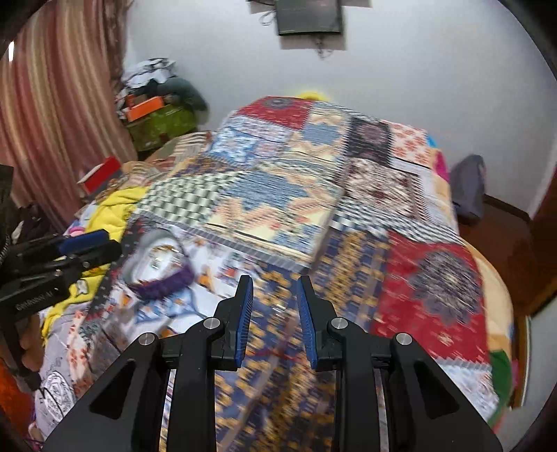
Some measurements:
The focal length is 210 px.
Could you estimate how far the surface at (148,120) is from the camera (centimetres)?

Approx. 125.6 cm

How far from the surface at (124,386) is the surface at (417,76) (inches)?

Approx. 60.5 in

